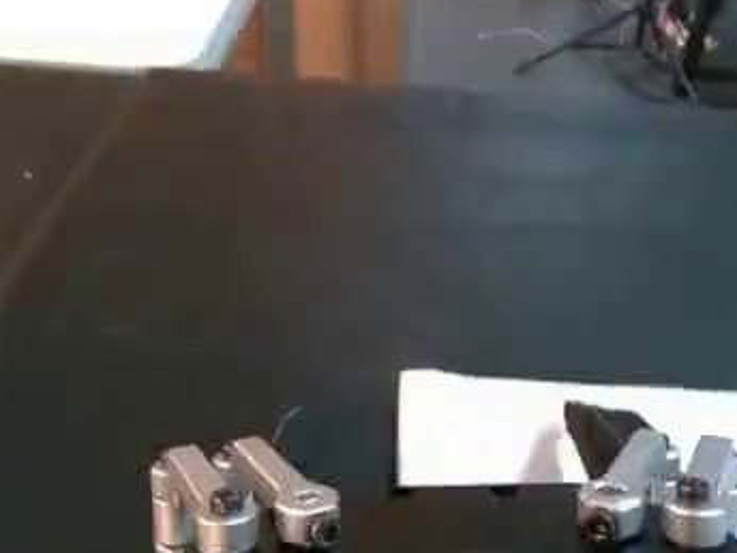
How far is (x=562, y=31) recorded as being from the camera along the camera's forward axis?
2.581 m

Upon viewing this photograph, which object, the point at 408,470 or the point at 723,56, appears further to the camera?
the point at 723,56

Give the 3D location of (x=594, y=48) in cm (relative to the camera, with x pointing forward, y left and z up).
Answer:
(237.4, -78.1, 78.7)

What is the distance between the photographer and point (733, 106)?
83.20 inches

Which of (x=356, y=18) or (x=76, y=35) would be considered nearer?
(x=76, y=35)

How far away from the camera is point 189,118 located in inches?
14.83

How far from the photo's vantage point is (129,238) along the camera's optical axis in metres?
0.304

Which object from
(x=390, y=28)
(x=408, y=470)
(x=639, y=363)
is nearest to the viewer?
(x=408, y=470)

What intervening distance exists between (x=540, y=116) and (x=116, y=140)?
22.7 centimetres

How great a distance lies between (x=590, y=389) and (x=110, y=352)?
171mm

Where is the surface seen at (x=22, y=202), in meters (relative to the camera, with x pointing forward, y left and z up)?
(0.319, 0.153, 0.033)

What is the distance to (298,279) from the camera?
11.29 inches

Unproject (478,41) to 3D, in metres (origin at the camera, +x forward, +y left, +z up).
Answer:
(2.483, -0.396, 0.839)

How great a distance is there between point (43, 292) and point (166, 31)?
0.841ft

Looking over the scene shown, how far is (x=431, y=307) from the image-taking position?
278mm

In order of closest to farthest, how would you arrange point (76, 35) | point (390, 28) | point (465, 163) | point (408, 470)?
point (408, 470) < point (465, 163) < point (76, 35) < point (390, 28)

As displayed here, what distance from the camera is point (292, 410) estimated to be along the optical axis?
239 millimetres

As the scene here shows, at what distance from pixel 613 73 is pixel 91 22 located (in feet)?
6.878

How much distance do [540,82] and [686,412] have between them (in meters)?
2.134

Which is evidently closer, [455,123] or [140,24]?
[455,123]

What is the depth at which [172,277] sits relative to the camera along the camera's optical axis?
286mm

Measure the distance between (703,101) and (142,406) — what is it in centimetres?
225.7

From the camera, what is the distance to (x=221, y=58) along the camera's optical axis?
1.615 ft
